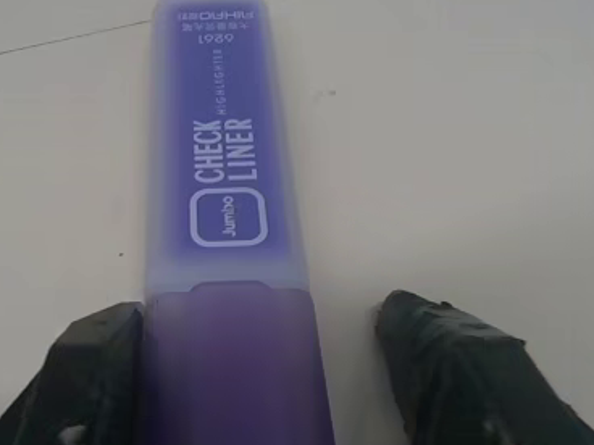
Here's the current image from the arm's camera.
- the spot at (504, 223) distance to camera: 5.0 inches
- camera depth of the spot at (105, 226): 4.7 inches
- camera range to the spot at (470, 371): 3.1 inches
- the spot at (70, 152) range from camera: 5.2 inches
- more distant of the spot at (547, 399) / the spot at (79, 237): The spot at (79, 237)
- distance camera to the spot at (325, 436): 3.4 inches
